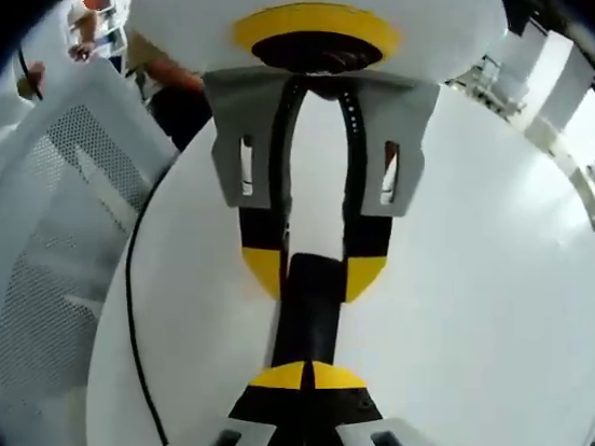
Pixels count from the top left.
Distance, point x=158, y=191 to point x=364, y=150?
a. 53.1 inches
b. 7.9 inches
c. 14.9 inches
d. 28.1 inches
b. 7.9 inches
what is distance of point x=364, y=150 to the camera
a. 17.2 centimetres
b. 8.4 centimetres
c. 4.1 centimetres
b. 8.4 centimetres
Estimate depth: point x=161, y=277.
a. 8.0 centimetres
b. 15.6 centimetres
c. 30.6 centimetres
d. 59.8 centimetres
b. 15.6 centimetres
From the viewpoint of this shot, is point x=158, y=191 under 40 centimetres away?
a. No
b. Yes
b. Yes
